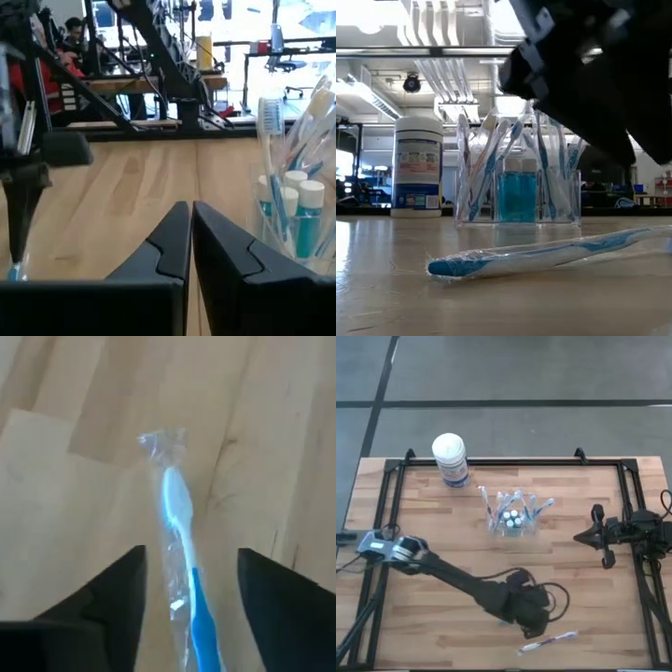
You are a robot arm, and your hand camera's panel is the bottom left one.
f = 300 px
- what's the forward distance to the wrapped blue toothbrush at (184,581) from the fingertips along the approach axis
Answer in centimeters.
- roughly 4.0 cm
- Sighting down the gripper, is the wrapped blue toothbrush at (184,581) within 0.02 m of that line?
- nope
